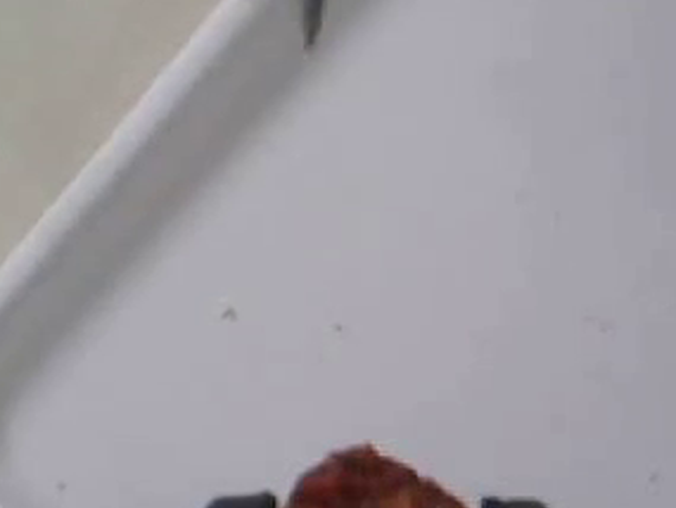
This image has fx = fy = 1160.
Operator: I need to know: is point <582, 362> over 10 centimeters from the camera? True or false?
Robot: True.
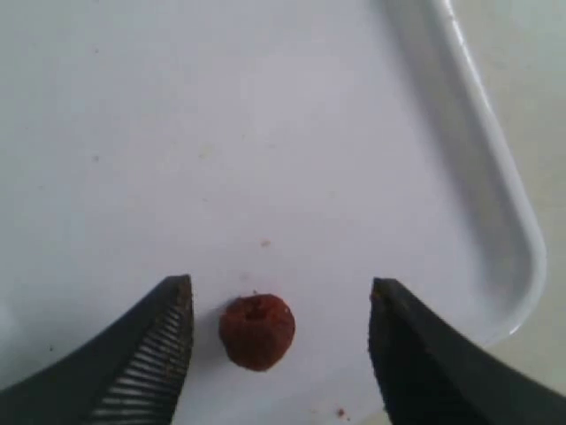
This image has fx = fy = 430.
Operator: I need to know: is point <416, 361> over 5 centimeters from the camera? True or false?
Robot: True.
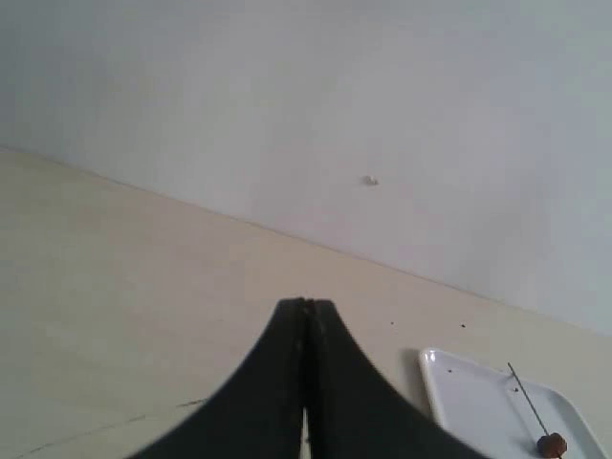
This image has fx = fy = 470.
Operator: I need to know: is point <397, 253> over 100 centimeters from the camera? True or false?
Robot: False.
